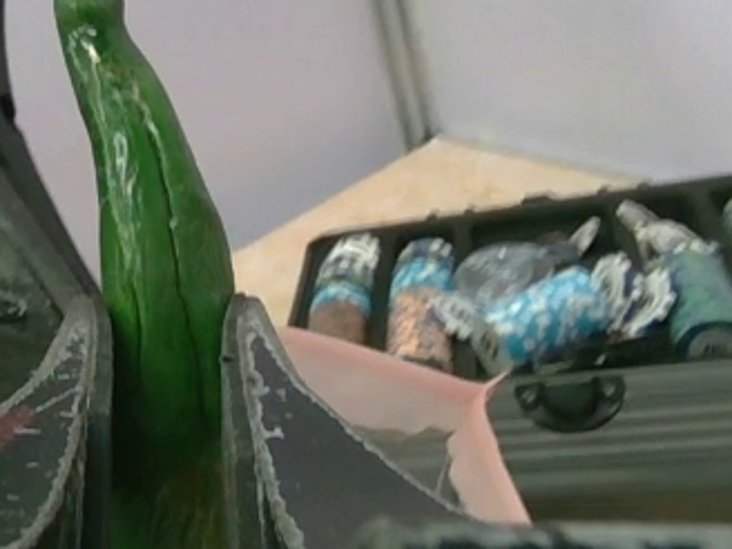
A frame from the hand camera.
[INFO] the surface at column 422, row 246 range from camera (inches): 27.4
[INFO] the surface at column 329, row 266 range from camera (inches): 26.9
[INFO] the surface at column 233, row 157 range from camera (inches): 35.7
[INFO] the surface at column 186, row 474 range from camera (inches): 5.1
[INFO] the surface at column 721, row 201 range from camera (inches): 26.6
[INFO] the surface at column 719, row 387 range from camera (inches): 12.6
